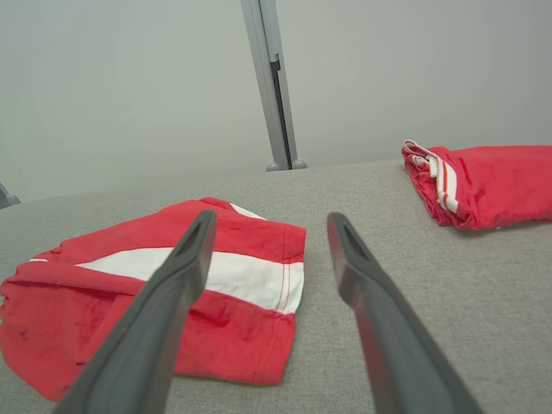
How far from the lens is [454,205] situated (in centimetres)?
25.7

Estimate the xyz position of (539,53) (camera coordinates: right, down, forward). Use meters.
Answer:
(0.519, -0.303, 0.531)

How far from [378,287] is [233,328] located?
0.533 ft

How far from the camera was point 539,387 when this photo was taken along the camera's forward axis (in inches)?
6.33

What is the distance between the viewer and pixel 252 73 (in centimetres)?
63.4

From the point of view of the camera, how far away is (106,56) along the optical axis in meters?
0.657

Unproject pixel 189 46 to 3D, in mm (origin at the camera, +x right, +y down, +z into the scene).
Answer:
(-194, -358, 621)

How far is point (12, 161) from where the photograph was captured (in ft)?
2.935

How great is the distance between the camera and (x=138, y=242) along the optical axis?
24.9 centimetres

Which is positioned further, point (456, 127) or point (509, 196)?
point (456, 127)

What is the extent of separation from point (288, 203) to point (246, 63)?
0.422 metres

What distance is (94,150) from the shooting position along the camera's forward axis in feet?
2.682

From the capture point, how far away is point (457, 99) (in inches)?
23.86

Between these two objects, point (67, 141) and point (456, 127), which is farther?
point (67, 141)

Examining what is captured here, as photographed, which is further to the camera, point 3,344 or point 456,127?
point 456,127

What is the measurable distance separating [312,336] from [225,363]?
6.5 centimetres

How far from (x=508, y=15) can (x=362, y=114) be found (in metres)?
0.314
